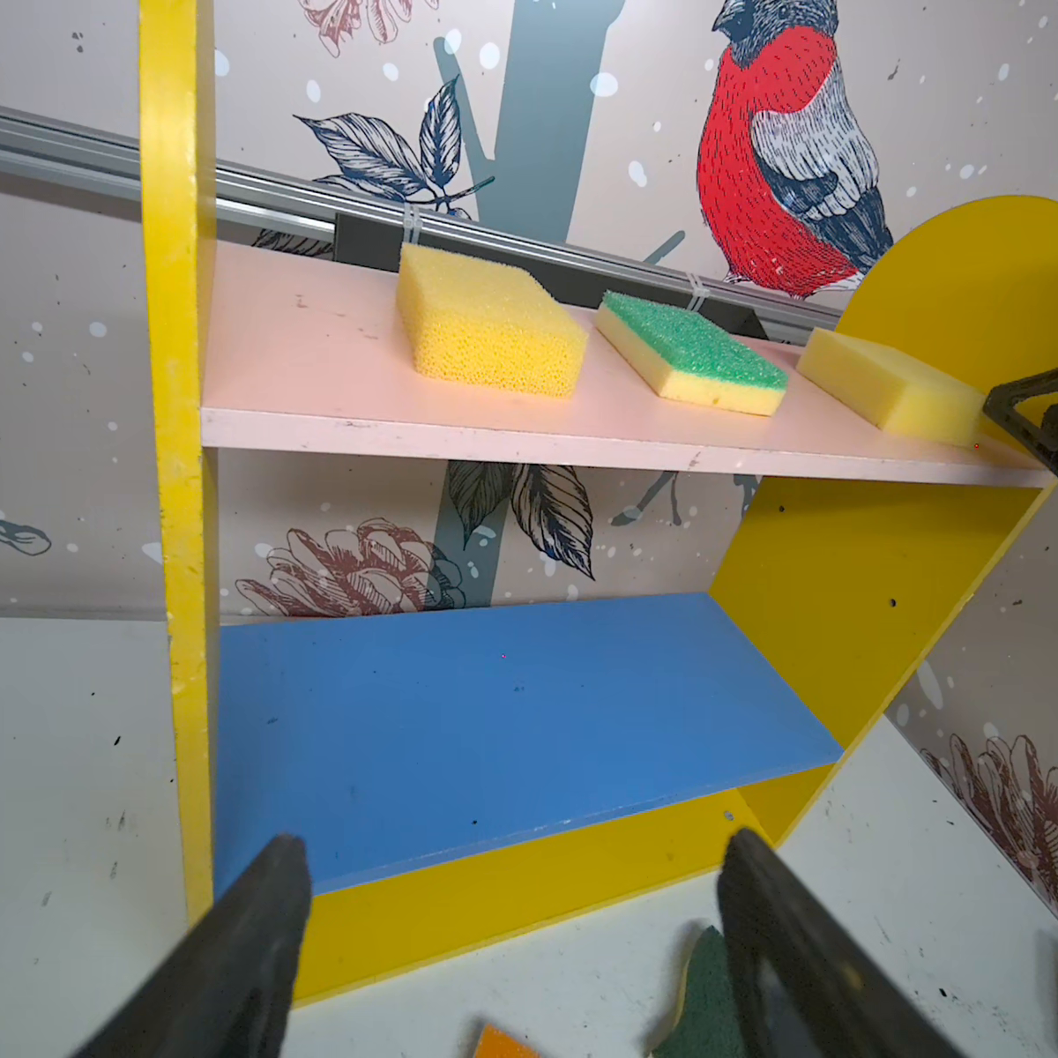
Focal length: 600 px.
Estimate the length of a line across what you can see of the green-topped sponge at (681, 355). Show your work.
True size ≈ 11.5 cm
Opposite edges: (598, 329), (785, 389)
Apparent size = √((785 - 598)² + (389 - 329)²) = 196 px
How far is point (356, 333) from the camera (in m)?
0.26
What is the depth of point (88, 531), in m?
0.61
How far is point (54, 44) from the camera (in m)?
0.42
